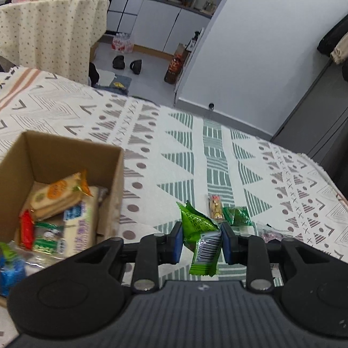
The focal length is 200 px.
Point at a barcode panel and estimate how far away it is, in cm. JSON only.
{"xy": [208, 248], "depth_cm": 12.8}
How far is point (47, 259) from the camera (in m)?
0.150
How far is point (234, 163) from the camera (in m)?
0.477
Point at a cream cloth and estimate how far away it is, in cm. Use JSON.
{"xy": [178, 149], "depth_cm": 43.4}
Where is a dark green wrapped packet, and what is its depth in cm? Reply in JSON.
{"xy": [237, 215], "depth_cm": 33.4}
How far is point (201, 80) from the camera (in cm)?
135.0
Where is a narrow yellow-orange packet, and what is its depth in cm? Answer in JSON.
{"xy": [215, 209], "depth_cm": 34.7}
